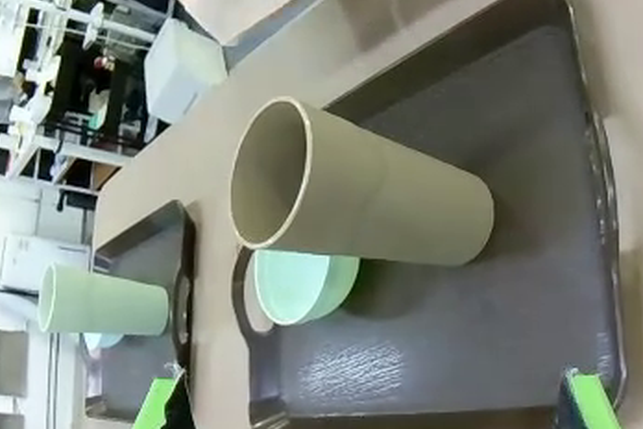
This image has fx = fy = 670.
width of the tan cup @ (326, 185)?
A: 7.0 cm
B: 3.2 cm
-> A
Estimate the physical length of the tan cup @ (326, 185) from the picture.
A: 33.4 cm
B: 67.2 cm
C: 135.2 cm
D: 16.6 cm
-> D
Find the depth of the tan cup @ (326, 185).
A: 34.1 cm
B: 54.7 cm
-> A
